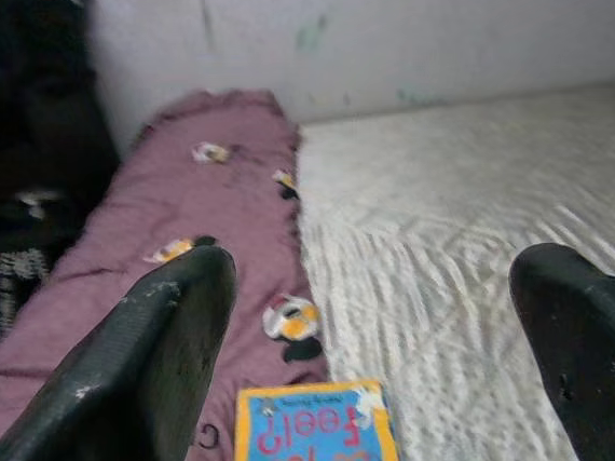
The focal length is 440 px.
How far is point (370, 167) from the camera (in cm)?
108.3
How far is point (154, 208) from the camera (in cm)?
96.3
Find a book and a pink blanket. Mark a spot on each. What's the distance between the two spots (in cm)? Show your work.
Book: at (313, 443), depth ≈ 44.0 cm
Pink blanket: at (166, 197), depth ≈ 99.8 cm
Offset in the image plane ≈ 48.5 cm
Depth offset = 99.8 - 44.0 = 55.8 cm
Distance = √(offset in the image plane² + depth offset²) = √(48.5² + 55.8²) = 73.9 cm
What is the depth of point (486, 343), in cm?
56.0
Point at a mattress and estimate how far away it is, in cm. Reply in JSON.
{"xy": [423, 200], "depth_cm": 90.9}
